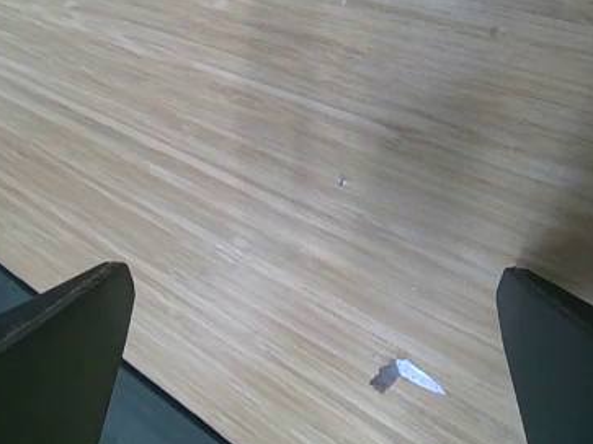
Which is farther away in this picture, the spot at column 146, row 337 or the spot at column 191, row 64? the spot at column 146, row 337
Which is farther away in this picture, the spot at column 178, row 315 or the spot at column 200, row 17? the spot at column 178, row 315
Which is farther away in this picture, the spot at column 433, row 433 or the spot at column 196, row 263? the spot at column 196, row 263
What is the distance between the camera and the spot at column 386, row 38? approx. 0.150 m
